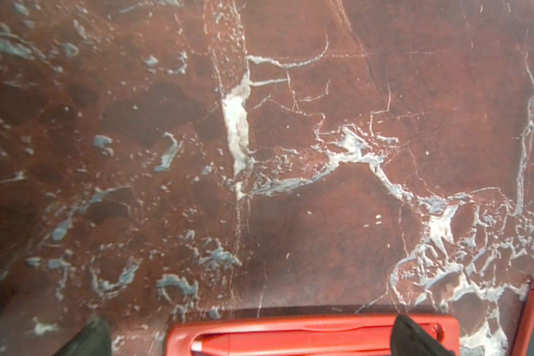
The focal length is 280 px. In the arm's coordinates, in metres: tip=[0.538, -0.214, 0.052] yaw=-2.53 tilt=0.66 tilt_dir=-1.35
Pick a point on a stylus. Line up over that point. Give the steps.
Stylus: pixel (288, 343)
Going straight down, the gripper lands at: (231, 301)
Gap right in the image ≈ 0.024 m
Gap up in the image ≈ -0.017 m
Image right, in the arm's axes = (cos(yaw), sin(yaw)) = (cos(-2.53), sin(-2.53)) = (-0.819, -0.574)
Image up, in the arm's axes = (-sin(yaw), cos(yaw)) = (0.574, -0.819)
Move = gap right × image right + gap up × image up = 0.024 × (-0.819, -0.574) + (-0.017) × (0.574, -0.819) = (-0.029, 0.000) m
New position = tip + move = (0.538, -0.214) + (-0.029, 0.000) = (0.509, -0.214) m
Distance to move = √((-0.029)² + 0.000²) = 0.029 m
Lined up to begin with (within 0.02 m)? 0.029 ≥ 0.02, so no
